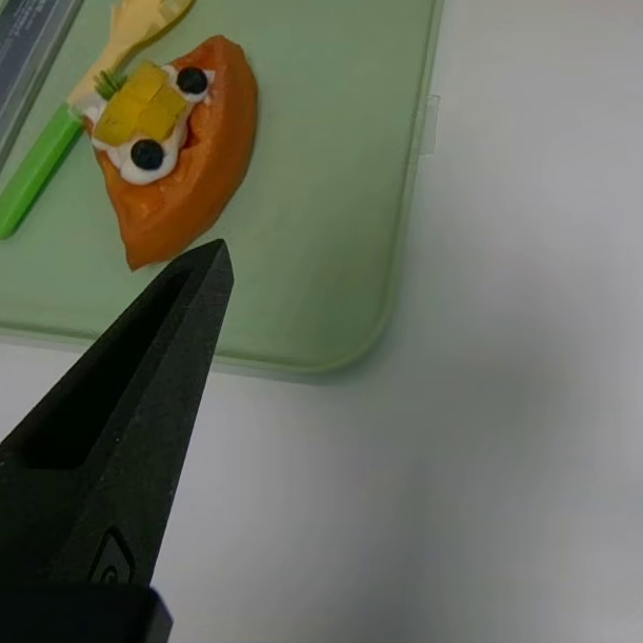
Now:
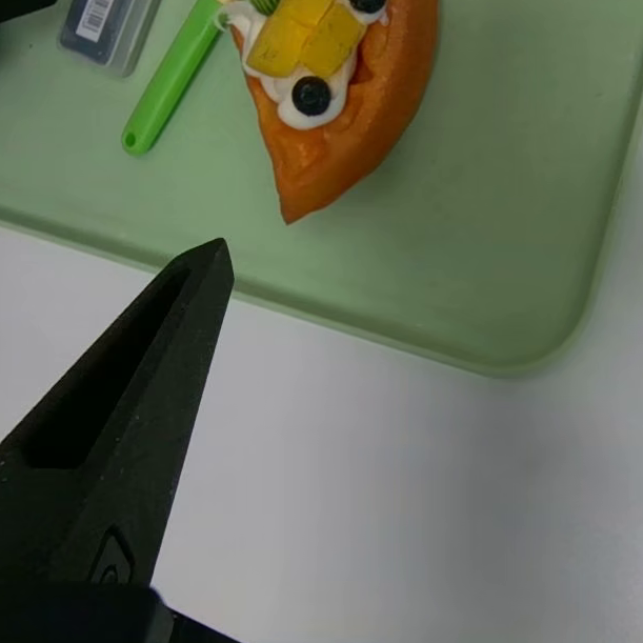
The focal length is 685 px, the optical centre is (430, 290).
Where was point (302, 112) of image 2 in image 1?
[139, 167]
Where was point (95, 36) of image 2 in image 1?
out of view
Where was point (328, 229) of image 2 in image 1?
hidden
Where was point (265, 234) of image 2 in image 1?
[114, 282]
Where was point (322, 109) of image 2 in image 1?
[156, 165]
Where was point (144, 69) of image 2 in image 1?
[9, 171]
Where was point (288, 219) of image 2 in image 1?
[133, 266]
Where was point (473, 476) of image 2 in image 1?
[307, 471]
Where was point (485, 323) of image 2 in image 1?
[308, 337]
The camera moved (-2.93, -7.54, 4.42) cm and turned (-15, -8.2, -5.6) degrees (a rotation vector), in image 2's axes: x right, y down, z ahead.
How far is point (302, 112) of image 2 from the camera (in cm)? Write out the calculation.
Match in image 1: (139, 167)
Lens distortion: small
With the camera's turn undone = (139, 167) rotated by (15, 8.2, 5.6) degrees = (251, -46)
Parallax in y = -46 - 112 = -158 px
Pixels from centre = -46 - 290 = -336 px
Depth = (focal length * move down - pixels from centre * move ahead) / parallax = (685 * (-7.54) - (-336) * 4.42) / (-158) = (-5164.9 - (-1485.12)) / (-158) = -3679.78 / (-158) = 23.3 cm
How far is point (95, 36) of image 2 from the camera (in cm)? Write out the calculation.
Match in image 1: out of view, so can't triangulate
Estimated depth ≈ 30.0 cm
